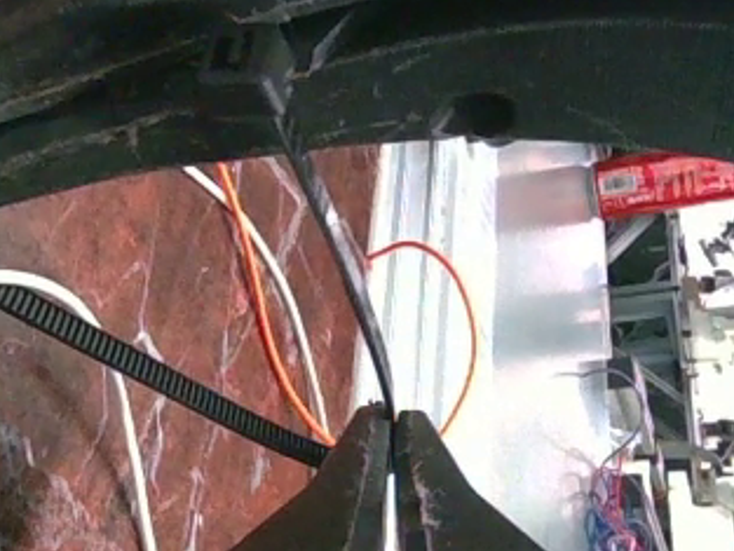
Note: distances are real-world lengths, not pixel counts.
How far does point (x=345, y=144) sit from point (x=439, y=327)? Round it. Tell me briefly. -> I get 24 centimetres.
From the camera's viewpoint, is point (x=439, y=327) closer in than point (x=345, y=144)? -> no
Which is closer to where the photo was taken from, point (x=277, y=273) or point (x=435, y=282)? Tell me briefly. -> Point (x=277, y=273) is in front.
Which is closest to the camera between point (x=43, y=327) and point (x=130, y=188)? Tell me briefly. -> Point (x=43, y=327), I think.
Find the depth of point (x=425, y=144). Round it. Tell me briefly. -> Estimated at 36 centimetres.
Kindly provide the distance between point (x=277, y=273) and point (x=130, y=188). Round it. Tell me briefly. -> approx 6 centimetres
